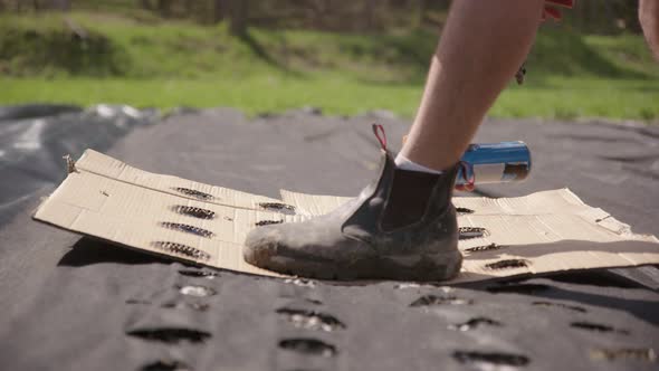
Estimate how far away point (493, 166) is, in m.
4.372
